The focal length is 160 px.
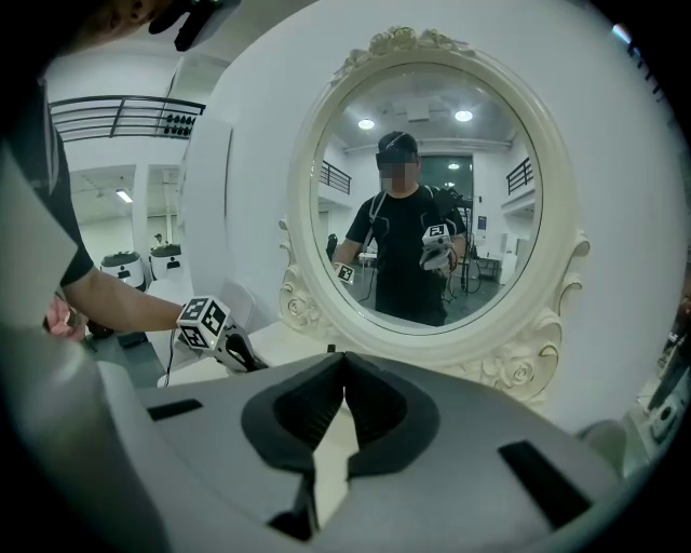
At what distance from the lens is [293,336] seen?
1.465 ft

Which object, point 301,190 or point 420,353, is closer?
point 420,353

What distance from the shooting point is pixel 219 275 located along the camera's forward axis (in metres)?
0.863

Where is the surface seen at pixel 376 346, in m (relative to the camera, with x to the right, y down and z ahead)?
(0.062, 0.146, 0.311)

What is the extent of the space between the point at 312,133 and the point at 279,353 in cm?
53.9

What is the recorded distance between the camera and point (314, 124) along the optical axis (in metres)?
0.290

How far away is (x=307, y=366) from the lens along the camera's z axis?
7.9 cm

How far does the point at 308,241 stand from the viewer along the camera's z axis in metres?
0.376

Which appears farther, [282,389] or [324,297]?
[324,297]

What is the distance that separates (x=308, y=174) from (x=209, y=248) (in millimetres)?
859

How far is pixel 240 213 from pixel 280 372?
2.878 feet

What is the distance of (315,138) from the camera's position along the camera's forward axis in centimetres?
31.1

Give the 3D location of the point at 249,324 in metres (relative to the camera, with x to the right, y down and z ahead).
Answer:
(-0.392, 0.207, 0.597)

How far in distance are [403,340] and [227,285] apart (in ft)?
3.179

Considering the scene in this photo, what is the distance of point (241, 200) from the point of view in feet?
2.236

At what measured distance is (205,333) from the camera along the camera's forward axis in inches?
8.99

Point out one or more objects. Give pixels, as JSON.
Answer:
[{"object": "oval mirror", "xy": [416, 185]}]

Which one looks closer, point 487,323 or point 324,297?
point 487,323
